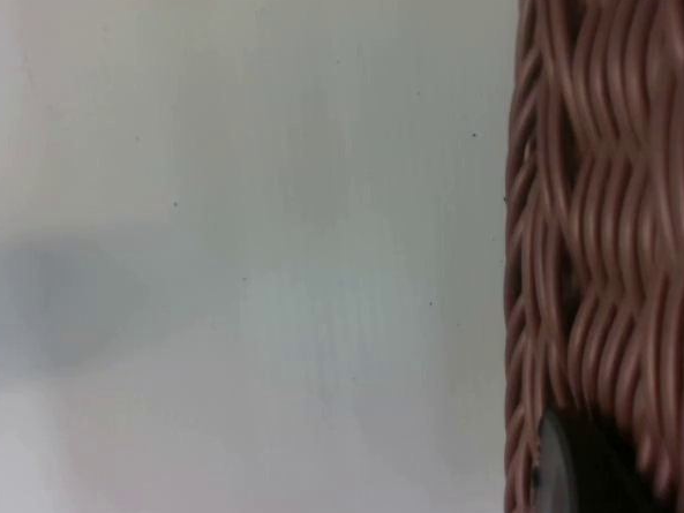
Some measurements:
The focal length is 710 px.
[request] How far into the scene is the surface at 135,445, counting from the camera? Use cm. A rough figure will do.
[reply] approximately 22 cm
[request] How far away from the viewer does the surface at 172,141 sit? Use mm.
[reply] approximately 214 mm
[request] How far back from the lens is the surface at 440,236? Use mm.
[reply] approximately 259 mm
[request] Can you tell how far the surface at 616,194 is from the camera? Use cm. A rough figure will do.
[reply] approximately 9 cm
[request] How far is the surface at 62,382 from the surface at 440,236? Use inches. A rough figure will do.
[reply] approximately 5 in
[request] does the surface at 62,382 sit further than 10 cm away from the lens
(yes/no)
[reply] yes
